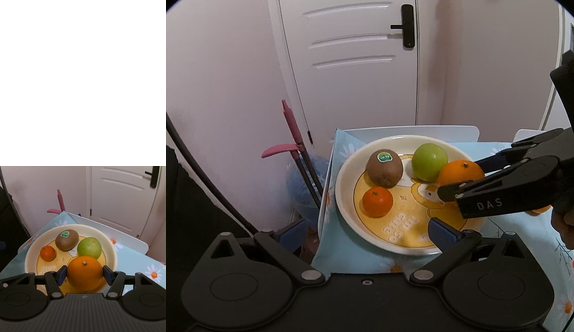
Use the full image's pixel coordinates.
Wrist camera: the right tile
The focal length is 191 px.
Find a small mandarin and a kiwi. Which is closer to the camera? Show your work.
Small mandarin: at (377, 202), depth: about 21.8 cm
Kiwi: at (385, 169), depth: about 24.7 cm
Depths: 21.8 < 24.7
Closer: small mandarin
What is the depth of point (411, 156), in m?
0.307
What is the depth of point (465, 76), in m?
0.790
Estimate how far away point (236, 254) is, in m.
0.063
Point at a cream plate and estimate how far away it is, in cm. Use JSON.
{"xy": [344, 202], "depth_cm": 22.7}
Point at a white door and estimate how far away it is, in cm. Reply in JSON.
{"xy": [350, 64], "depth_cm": 98.4}
